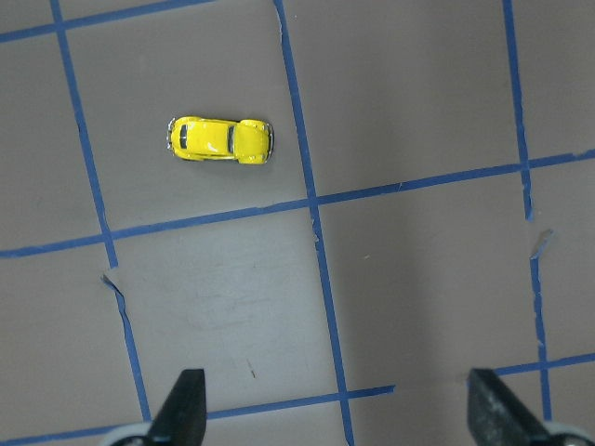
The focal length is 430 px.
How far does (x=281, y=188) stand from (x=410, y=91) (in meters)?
0.189

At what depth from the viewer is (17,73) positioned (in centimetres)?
50.9

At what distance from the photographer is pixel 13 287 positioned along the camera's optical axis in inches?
20.33

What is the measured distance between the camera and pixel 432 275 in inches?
20.04

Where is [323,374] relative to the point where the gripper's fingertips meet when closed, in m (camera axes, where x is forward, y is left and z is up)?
(0.354, -0.015, -0.124)

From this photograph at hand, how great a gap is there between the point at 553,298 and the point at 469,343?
4.45 inches

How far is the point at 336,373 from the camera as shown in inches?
20.24

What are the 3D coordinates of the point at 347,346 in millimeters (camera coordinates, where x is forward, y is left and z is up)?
(513, -54, -148)

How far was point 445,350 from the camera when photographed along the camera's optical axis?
0.512 m

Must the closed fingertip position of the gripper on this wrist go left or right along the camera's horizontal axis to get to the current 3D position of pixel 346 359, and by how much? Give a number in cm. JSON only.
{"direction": "right", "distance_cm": 4.1}

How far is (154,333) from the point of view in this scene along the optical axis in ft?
1.692

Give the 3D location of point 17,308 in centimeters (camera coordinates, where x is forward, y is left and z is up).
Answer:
(51.7, 34.3, -10.4)

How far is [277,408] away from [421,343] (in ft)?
0.621

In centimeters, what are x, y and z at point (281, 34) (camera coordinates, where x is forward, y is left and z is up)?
(50.3, 2.4, 21.9)

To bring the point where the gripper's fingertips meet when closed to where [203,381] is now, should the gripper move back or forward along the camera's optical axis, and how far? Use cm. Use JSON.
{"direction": "back", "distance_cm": 1.9}

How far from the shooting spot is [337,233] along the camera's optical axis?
0.509 m

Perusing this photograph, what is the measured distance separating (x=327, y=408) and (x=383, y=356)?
0.092 m

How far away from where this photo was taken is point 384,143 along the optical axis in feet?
1.660

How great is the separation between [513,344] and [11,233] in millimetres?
615

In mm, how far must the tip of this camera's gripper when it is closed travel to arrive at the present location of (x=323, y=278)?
351

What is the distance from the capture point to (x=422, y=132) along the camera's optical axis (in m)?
0.505

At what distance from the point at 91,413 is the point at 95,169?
295 millimetres
